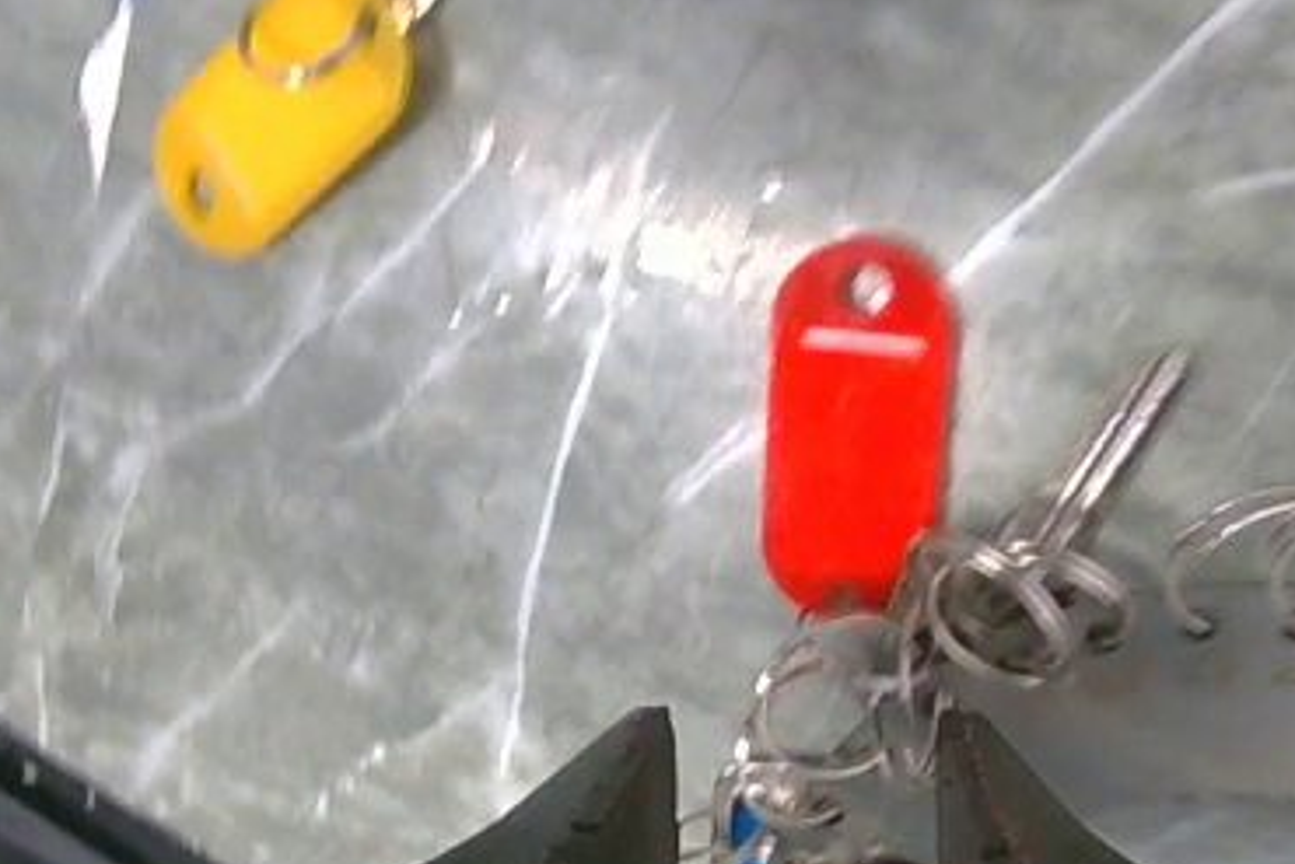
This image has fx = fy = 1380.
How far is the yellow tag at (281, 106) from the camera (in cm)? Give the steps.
True span ≈ 2.2 cm
Edge pixels: (226, 51), (349, 174)
Span in the image = √((349 − 226)² + (174 − 51)²) = 174 px
Distance = focal length × true span ÷ span in the image = 1380 × 2.2 ÷ 174 = 17.4 cm
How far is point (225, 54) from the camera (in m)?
0.176
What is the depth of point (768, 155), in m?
0.164
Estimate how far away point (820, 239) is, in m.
0.165
